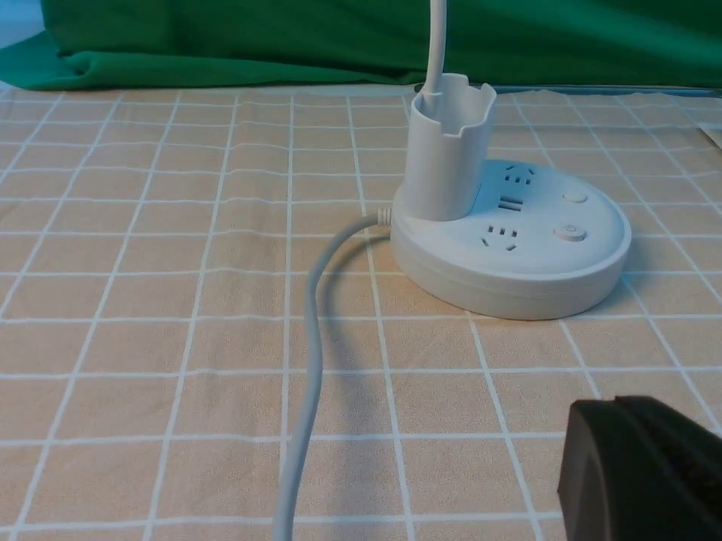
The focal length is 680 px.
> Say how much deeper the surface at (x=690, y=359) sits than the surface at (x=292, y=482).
7.5 centimetres
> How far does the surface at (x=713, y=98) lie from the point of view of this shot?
61.9 centimetres
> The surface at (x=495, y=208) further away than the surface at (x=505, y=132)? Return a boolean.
false
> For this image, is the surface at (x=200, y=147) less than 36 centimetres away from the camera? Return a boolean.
false
